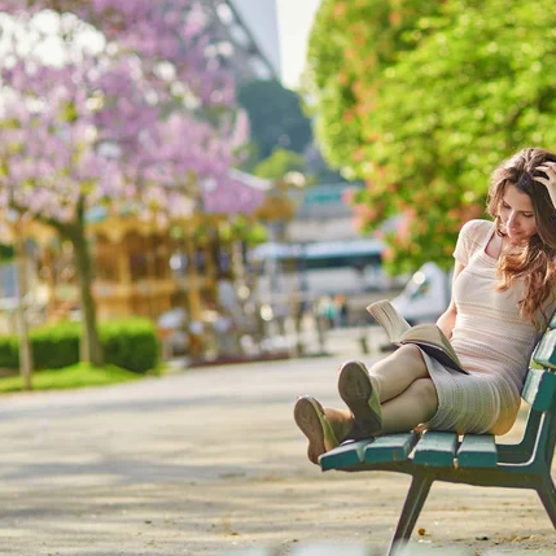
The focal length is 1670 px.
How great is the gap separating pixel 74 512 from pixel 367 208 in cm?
2481

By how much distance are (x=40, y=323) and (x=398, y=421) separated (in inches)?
1243

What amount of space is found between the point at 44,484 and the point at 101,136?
1996 centimetres

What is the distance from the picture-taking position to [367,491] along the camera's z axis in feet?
28.2

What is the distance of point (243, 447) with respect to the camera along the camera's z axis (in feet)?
38.6

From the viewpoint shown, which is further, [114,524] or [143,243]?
[143,243]

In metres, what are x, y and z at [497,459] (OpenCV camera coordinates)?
(0.60, 0.50, 4.57)

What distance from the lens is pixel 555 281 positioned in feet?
18.1

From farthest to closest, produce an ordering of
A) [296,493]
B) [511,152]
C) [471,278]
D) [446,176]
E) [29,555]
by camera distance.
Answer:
[446,176]
[511,152]
[296,493]
[29,555]
[471,278]

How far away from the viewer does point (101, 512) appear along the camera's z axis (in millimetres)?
8159

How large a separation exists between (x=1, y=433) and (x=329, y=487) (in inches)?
272

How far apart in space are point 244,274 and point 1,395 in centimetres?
1345

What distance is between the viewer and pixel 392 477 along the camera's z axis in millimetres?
9489

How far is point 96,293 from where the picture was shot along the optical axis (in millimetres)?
36134

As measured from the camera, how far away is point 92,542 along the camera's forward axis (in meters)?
7.02

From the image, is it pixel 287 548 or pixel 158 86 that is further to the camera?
pixel 158 86

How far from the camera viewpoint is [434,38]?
26431 mm

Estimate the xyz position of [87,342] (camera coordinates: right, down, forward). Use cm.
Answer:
(-330, 112, 2901)

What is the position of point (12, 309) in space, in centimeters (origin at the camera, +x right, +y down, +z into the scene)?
(-523, 61, 3299)

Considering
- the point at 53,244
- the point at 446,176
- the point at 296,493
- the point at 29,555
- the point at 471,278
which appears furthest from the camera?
the point at 53,244

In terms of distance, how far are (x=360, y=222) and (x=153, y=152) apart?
19.1ft

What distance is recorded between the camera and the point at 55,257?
37.1m

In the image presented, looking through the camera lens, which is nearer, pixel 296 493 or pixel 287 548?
pixel 287 548
